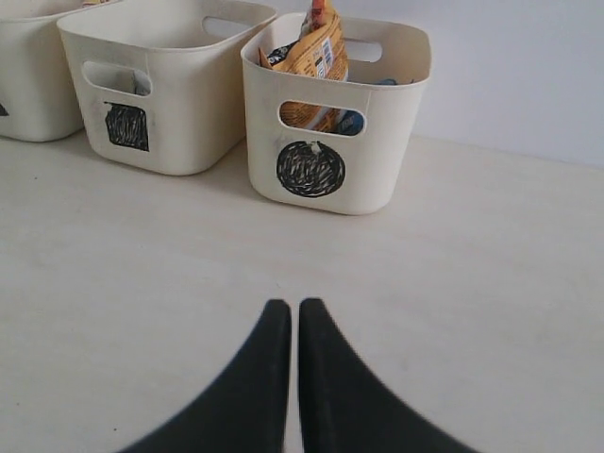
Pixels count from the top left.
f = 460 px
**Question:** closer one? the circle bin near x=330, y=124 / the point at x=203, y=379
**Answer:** the point at x=203, y=379

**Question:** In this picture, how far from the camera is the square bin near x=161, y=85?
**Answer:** ~445mm

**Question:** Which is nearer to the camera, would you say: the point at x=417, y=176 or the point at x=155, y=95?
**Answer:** the point at x=155, y=95

